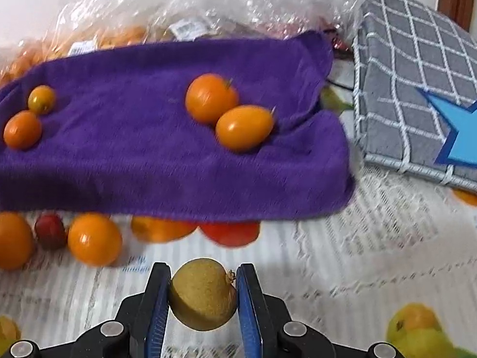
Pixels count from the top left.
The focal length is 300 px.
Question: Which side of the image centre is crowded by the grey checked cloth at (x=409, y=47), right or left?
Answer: Right.

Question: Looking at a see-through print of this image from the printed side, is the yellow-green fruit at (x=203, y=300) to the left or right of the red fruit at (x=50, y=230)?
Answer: Right.

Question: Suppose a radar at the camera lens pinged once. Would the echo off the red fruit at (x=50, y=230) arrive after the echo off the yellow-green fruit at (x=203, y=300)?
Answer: Yes.

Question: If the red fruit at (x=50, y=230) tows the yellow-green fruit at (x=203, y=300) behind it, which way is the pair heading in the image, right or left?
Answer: Left.

